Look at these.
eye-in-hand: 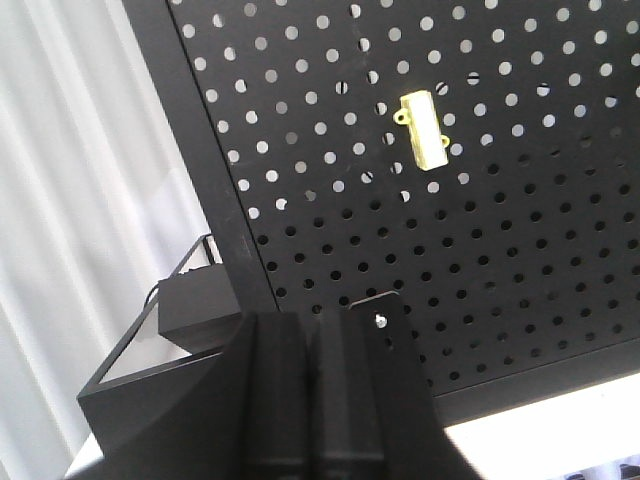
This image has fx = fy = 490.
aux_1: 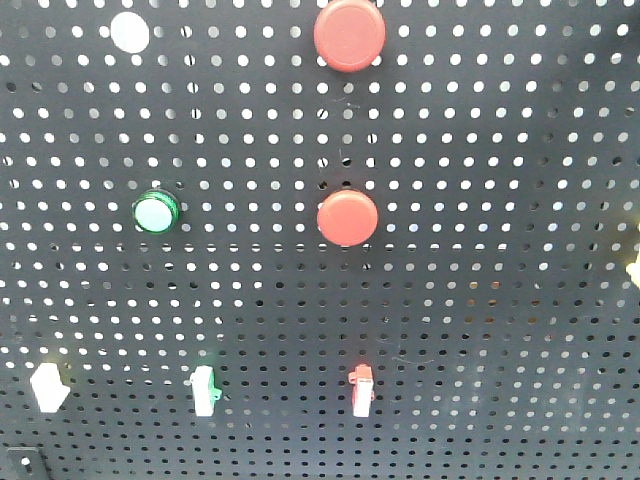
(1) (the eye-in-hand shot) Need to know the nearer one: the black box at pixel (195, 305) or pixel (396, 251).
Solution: pixel (396, 251)
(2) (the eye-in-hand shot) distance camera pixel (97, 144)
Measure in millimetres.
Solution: 922 mm
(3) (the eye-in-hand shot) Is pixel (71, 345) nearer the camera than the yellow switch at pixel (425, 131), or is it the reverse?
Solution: the yellow switch at pixel (425, 131)
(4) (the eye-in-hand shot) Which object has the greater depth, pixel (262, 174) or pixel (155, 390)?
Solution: pixel (155, 390)
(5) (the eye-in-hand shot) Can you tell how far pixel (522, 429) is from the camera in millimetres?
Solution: 275 mm
